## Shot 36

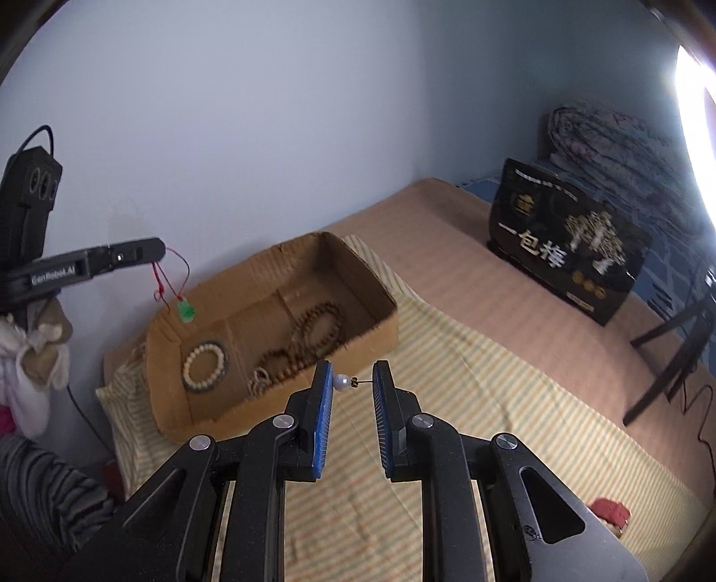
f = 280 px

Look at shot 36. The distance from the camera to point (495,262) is 369mm.
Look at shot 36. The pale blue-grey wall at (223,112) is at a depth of 276mm.
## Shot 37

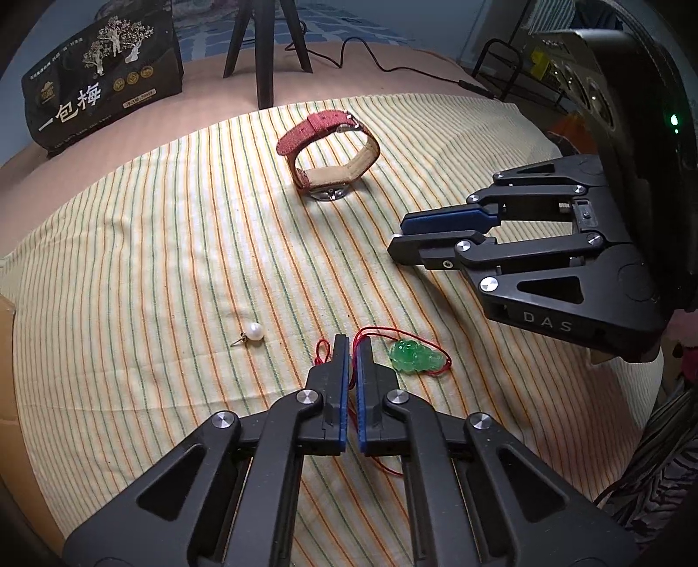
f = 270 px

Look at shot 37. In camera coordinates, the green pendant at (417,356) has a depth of 130mm.
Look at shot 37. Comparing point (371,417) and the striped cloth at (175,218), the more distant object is the striped cloth at (175,218).
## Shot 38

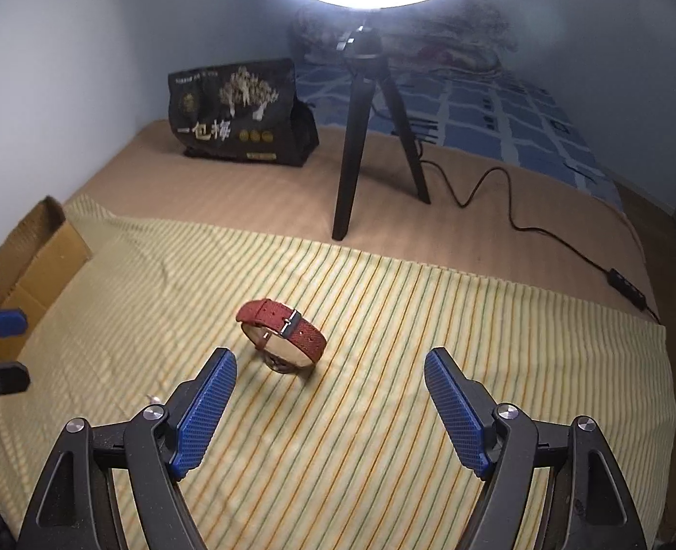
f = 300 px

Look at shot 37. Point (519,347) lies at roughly 145mm from the camera.
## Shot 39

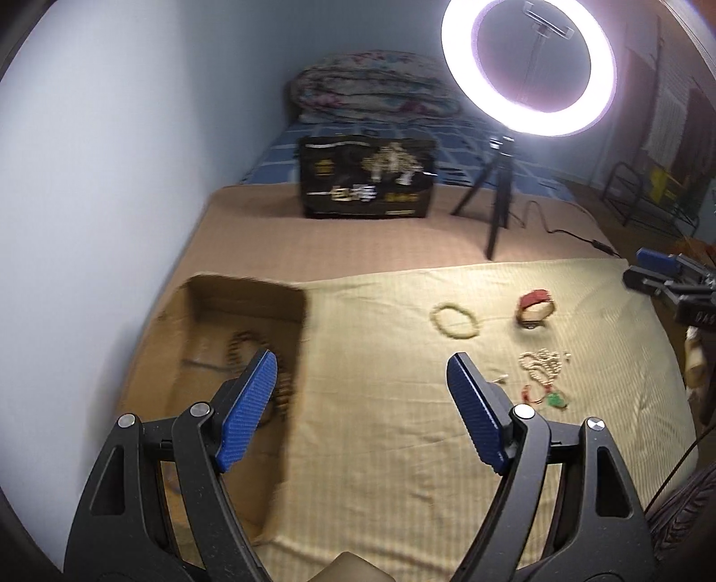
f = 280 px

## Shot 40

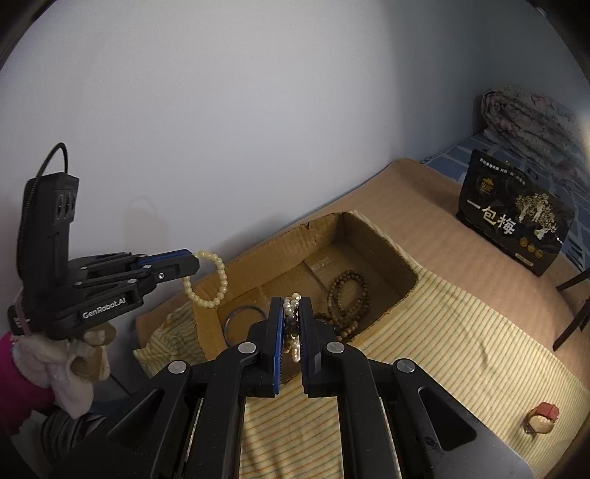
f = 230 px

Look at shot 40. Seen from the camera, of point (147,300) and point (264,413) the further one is point (147,300).
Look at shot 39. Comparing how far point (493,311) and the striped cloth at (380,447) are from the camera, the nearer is the striped cloth at (380,447).
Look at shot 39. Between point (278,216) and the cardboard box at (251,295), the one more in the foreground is the cardboard box at (251,295).
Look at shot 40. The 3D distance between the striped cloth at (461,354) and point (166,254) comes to 360mm.
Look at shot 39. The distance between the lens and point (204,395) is 253mm.
